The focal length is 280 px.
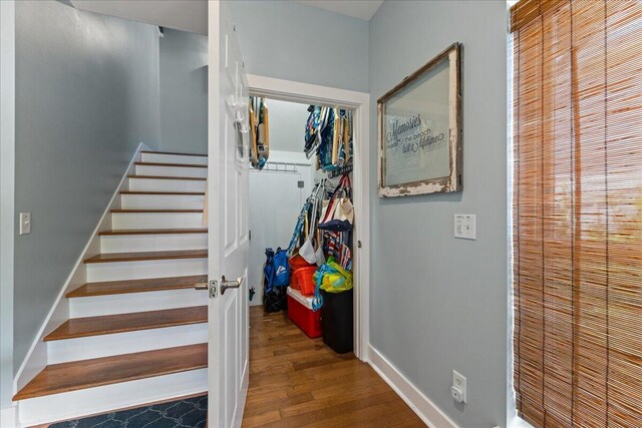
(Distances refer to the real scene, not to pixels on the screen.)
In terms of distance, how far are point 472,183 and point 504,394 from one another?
87 cm

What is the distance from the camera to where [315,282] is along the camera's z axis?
2.52 m

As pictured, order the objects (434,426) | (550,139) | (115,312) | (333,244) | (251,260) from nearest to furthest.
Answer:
(550,139) < (434,426) < (115,312) < (333,244) < (251,260)

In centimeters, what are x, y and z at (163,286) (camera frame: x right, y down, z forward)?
(-118, 54, 209)

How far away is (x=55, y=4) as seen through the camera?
1.79m

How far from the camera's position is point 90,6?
179cm

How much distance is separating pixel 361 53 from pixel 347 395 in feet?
7.95

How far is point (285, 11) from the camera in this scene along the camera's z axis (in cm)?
195

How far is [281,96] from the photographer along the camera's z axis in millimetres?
1957

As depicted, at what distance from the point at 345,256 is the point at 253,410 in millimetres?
1275

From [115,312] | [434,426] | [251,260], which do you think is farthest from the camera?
[251,260]

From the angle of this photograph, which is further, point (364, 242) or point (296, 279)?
point (296, 279)

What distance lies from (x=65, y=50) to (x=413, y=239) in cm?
263

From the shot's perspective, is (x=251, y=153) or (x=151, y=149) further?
(x=151, y=149)

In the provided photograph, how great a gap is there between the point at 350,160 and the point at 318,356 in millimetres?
1666

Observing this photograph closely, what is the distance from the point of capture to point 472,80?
1.26 m

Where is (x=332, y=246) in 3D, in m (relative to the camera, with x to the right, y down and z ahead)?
(0.11, 0.31, 2.69)

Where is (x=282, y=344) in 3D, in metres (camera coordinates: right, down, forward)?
(-0.34, 1.14, 2.44)

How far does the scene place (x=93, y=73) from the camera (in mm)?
2326

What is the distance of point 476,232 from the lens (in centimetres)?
124

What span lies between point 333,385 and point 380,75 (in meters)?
2.17

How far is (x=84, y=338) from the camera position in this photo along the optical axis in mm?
1717

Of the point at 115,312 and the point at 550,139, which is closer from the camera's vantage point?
the point at 550,139
